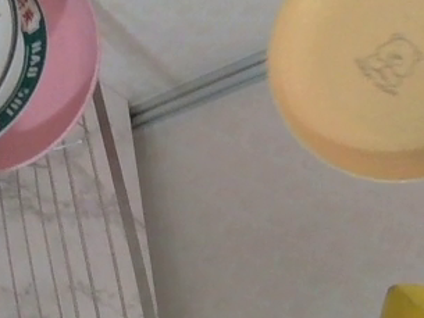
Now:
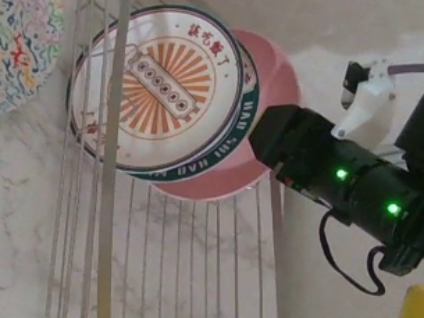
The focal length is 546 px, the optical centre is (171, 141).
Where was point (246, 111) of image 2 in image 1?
[35, 54]
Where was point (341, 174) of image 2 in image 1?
moved
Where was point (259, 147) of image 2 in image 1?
moved
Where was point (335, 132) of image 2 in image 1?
moved
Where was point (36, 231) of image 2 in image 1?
out of view
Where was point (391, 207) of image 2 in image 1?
moved
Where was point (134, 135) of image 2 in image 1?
out of view
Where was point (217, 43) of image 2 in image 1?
out of view
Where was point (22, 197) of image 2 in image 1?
out of view
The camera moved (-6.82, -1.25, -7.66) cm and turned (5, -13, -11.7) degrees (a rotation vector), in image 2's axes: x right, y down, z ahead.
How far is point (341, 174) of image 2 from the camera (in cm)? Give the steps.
In image 1: it moved, so can't triangulate
Depth by eye: about 43.1 cm
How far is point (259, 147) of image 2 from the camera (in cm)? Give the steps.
In image 1: it moved, so can't triangulate
Depth by eye: about 48.6 cm
